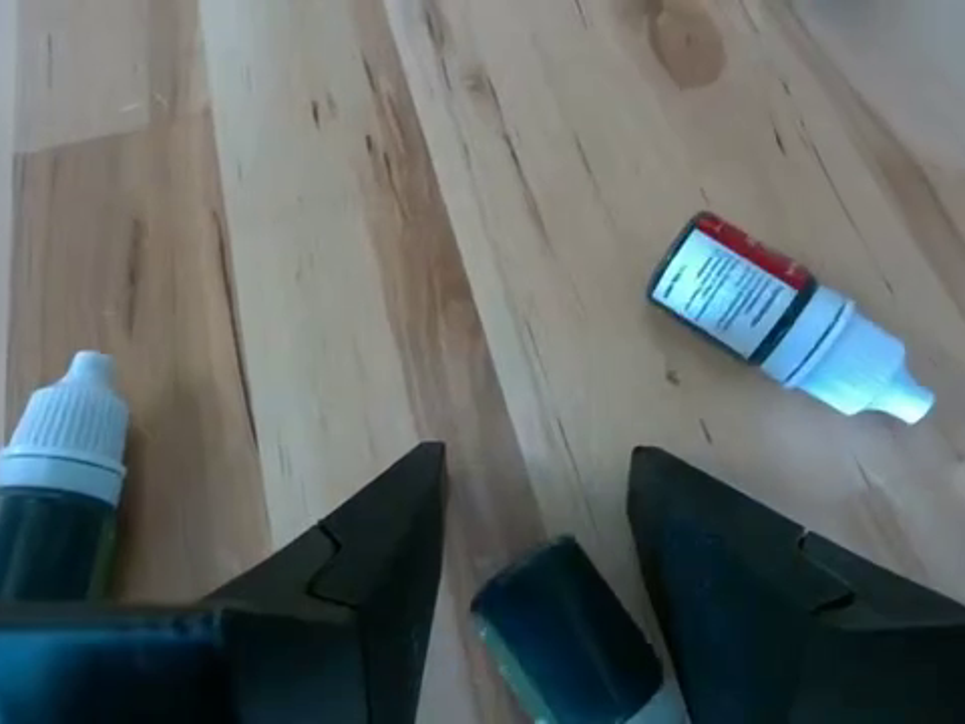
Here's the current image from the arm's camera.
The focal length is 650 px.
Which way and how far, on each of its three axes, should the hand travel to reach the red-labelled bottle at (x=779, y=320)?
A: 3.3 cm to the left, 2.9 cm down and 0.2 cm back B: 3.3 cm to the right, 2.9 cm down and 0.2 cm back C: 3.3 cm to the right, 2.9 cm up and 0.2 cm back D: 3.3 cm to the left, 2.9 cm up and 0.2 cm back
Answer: C
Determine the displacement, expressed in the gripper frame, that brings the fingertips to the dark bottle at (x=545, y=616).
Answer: 0.3 cm to the left, 0.5 cm down and 2.6 cm back.
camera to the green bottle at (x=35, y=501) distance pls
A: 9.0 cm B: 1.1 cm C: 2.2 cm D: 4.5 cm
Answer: A
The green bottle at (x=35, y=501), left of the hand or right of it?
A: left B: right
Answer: A
